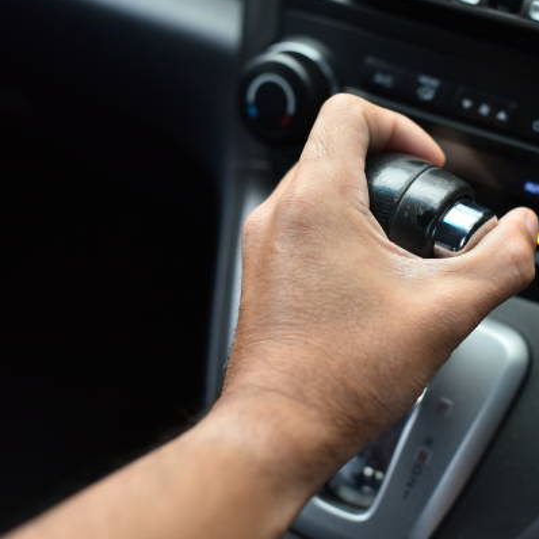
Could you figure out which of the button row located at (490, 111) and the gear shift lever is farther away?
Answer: the button row
